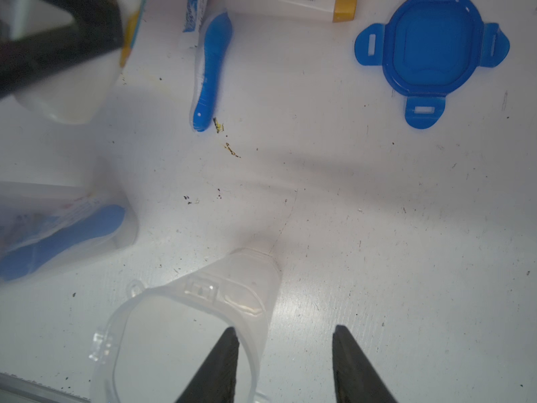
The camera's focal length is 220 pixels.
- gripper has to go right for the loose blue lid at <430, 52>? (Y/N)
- Y
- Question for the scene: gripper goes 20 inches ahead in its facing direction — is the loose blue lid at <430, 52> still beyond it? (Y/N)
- N
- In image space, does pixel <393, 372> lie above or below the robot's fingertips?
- below
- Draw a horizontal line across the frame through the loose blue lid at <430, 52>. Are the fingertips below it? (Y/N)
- Y
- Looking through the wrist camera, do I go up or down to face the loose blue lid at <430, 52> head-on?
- up
